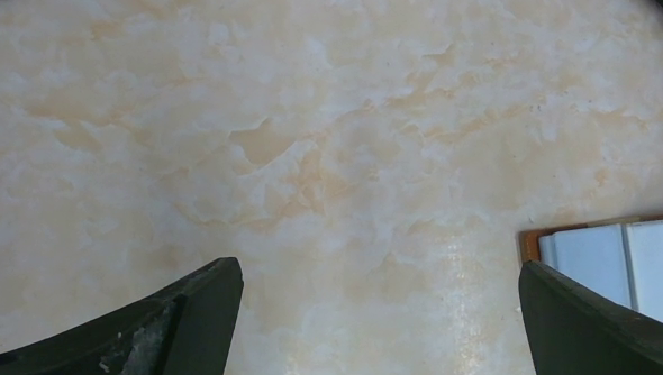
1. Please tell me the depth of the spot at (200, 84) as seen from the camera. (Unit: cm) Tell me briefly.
About 33.5cm from the camera.
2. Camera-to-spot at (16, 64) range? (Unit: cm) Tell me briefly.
Roughly 32.3cm from the viewpoint.
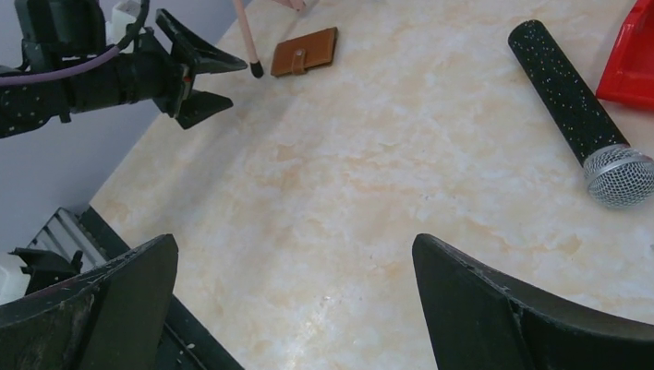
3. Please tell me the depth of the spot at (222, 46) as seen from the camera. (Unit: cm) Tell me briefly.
About 76.0cm from the camera.
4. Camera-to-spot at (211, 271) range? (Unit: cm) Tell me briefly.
Roughly 50.9cm from the viewpoint.
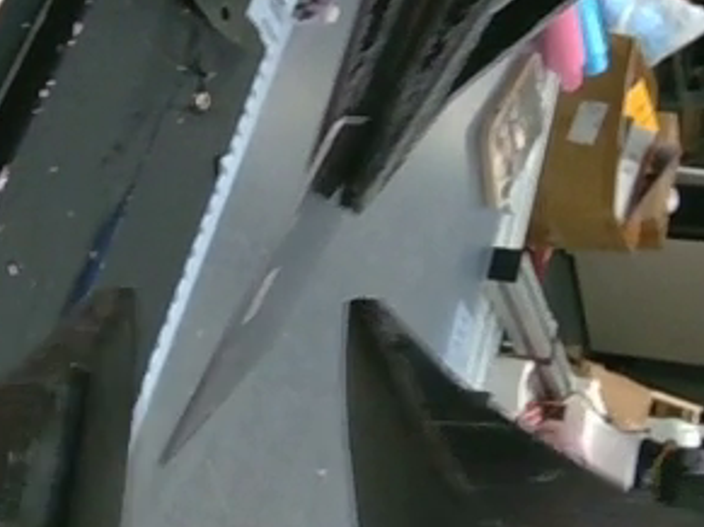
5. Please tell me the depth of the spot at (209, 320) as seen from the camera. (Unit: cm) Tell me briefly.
About 47.2cm from the camera.
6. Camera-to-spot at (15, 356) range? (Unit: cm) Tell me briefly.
Roughly 35.8cm from the viewpoint.
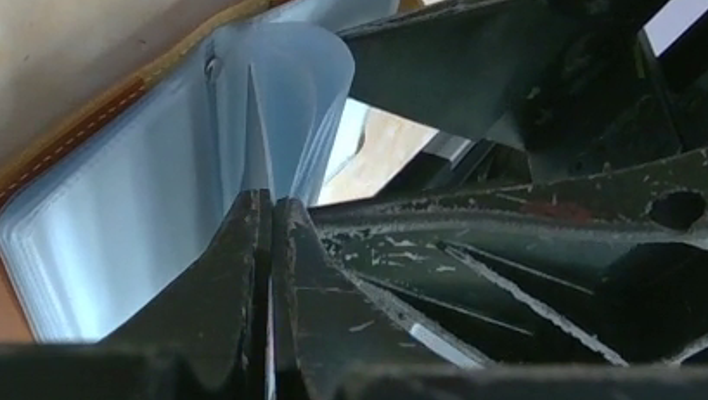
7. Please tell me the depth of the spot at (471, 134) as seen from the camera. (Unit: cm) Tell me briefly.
About 22.8cm from the camera.
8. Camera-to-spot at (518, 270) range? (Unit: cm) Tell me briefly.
Roughly 16.7cm from the viewpoint.
